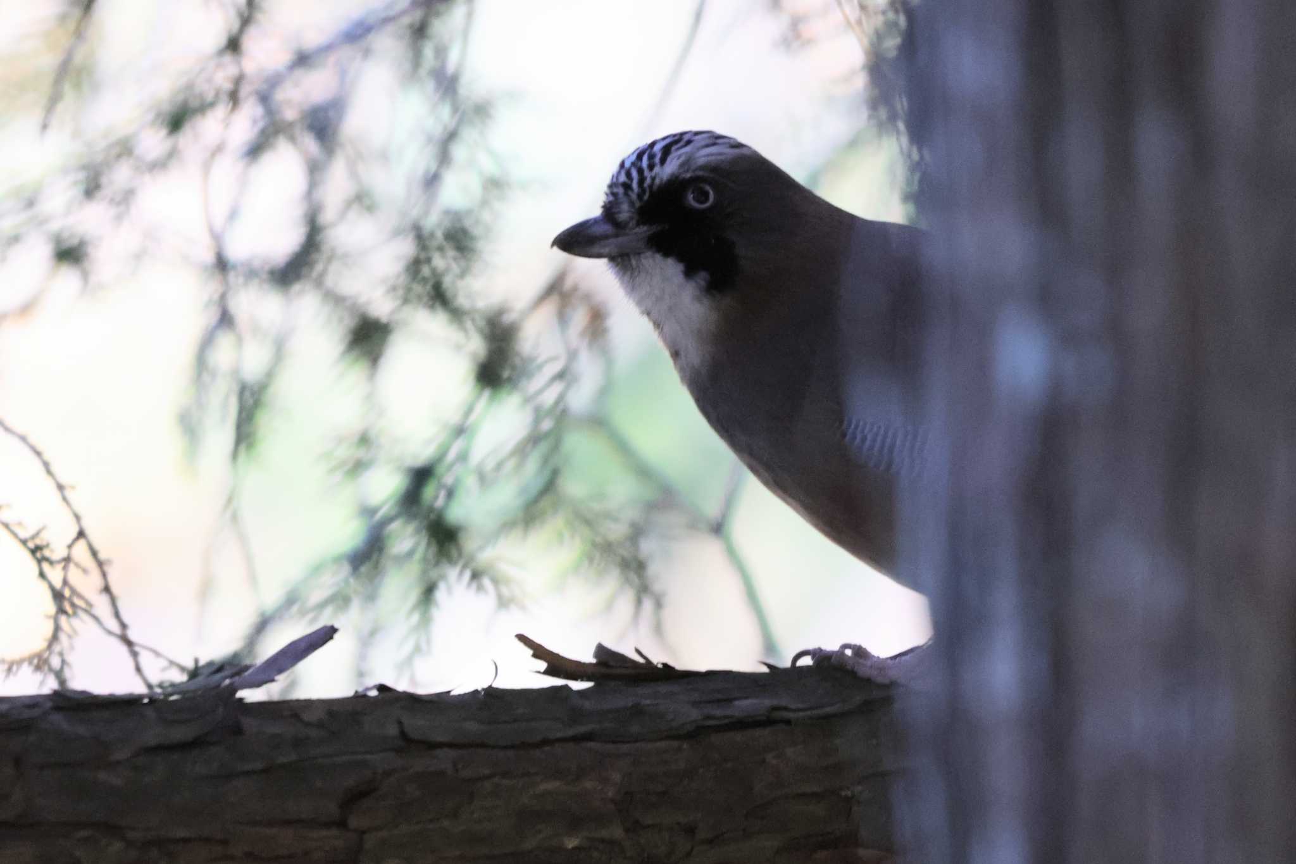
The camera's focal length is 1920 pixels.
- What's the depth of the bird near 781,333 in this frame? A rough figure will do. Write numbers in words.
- fifty-three centimetres
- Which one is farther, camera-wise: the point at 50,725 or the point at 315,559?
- the point at 315,559
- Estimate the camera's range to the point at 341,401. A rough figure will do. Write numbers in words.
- fifty-two centimetres
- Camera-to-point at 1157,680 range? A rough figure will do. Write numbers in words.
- twenty-six centimetres
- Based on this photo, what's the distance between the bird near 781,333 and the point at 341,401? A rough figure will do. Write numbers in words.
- twelve centimetres
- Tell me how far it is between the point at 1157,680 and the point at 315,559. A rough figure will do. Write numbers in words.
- thirty centimetres
